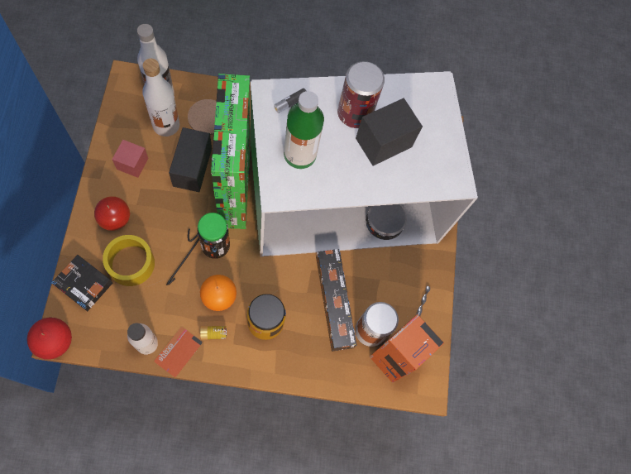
quick q: the can at x=376, y=323 farther from cam than pixel x=625, y=403? Answer yes or no.
No
I want to know how far the can at x=376, y=323 is from the jar at x=213, y=235. Measure in feet. No need to be exact.
1 ft
Could you estimate how far the block at x=190, y=160 is from the camera in feet? No need to be exact.
4 ft
Depth of pixel x=110, y=16 minus depth of the jar at x=213, y=235 in feet? No need to be exact.
5 ft
